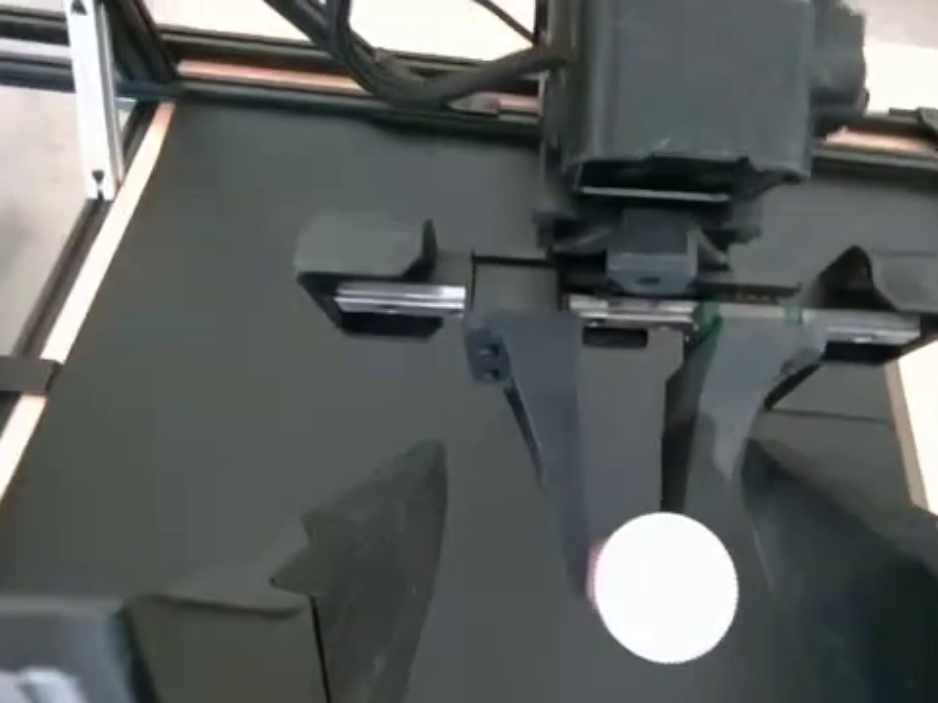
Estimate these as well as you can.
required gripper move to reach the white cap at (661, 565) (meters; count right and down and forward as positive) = 0.014, 0.024, 0.002
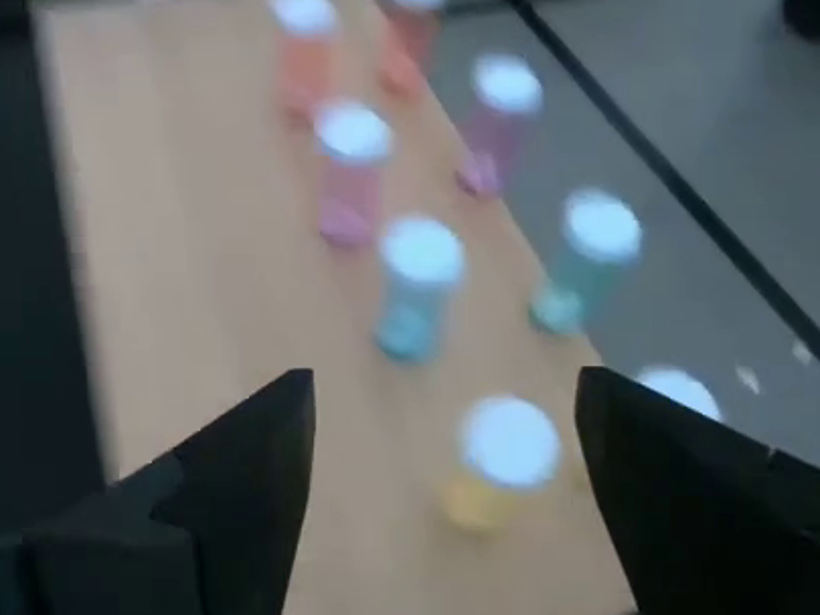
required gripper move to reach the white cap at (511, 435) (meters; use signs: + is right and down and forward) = 0.026, 0.051, 0.063
